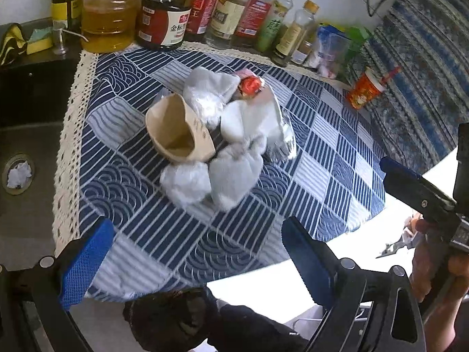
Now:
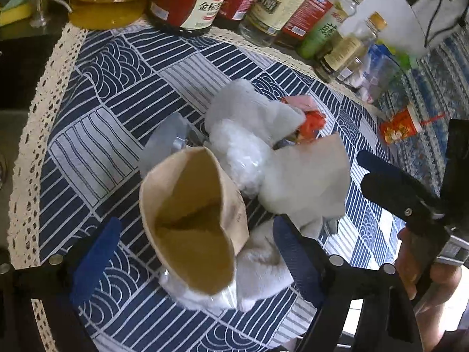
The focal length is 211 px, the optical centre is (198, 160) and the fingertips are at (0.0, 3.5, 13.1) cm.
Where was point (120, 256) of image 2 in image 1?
[134, 178]
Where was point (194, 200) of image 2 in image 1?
[175, 126]
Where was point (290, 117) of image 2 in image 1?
[229, 80]
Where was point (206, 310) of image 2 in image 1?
[197, 213]
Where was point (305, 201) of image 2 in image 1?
[251, 129]
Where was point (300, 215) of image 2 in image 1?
[249, 136]
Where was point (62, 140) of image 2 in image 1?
[94, 114]
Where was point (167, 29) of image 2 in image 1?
[152, 47]
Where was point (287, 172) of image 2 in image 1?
[237, 114]
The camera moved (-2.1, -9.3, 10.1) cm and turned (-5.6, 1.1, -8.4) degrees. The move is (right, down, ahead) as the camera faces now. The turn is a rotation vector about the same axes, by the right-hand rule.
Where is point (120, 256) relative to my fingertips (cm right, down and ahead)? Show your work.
In image 1: (134, 178)
Lens distortion: too large to triangulate
Depth by eye: about 15.0 cm
Right of the camera: about -6.4 cm
Down from the camera: about 7.8 cm
Offset = (right, down, depth) - fingertips = (-6.4, 7.8, 15.0) - (0.0, 3.5, 13.1) = (-6.4, 4.3, 1.9) cm
Is that point where the fingertips would close? no
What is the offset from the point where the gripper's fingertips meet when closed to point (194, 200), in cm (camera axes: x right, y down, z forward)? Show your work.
In image 1: (175, 126)
Lens distortion: small
Corrected for the turn = (175, 126) rotated by (5.6, -1.1, 8.4) degrees = (177, 101)
Disparity in y = 101 - 200 = -99 px
Pixels from centre = 101 - 160 = -59 px
Depth = (focal length * move down - pixels from centre * move ahead) / disparity = (211 * (-9.3) - (-59) * 10.1) / (-99) = (-1962.3 - (-595.9)) / (-99) = -1366.4 / (-99) = 13.8 cm
Right of the camera = (x - centre x) * depth / focal length = (194 - 198) * 13.8 / 211 = -0.3 cm
Down from the camera = (y - centre y) * depth / focal length = (200 - 160) * 13.8 / 211 = 2.6 cm
Offset = (right, down, depth) - fingertips = (-0.3, 2.6, 13.8) - (0.0, 3.5, 13.1) = (-0.3, -0.9, 0.7) cm
Is that point where the fingertips would close? maybe
